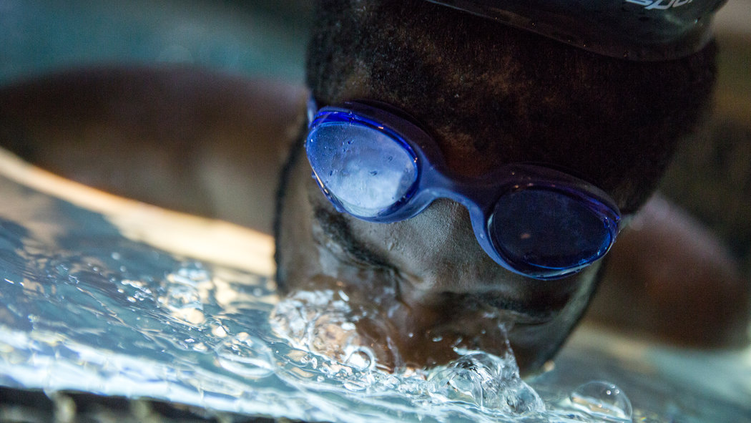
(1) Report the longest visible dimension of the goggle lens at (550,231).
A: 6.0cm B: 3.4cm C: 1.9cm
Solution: A
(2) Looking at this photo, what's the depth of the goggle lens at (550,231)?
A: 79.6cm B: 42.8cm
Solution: B
